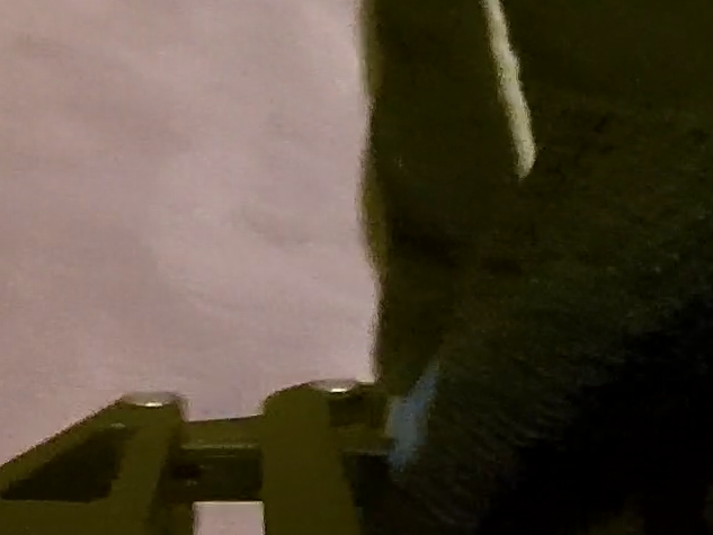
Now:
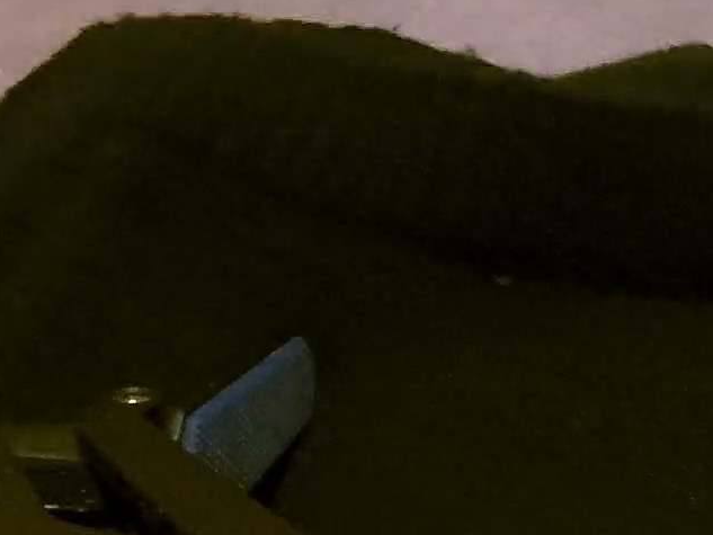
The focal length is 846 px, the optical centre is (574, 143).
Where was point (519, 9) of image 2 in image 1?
out of view
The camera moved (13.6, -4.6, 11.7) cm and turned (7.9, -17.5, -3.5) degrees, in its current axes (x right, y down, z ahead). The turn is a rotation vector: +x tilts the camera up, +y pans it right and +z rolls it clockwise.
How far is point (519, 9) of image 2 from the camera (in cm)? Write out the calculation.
In image 1: out of view, so can't triangulate
Depth ≈ 29.0 cm
